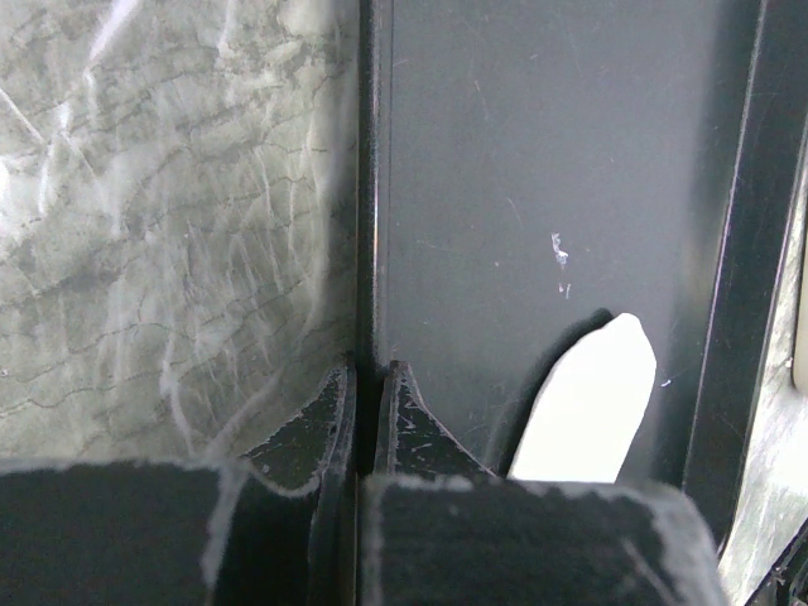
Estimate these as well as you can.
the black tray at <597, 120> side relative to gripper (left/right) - Right.
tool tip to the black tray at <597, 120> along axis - 96mm.
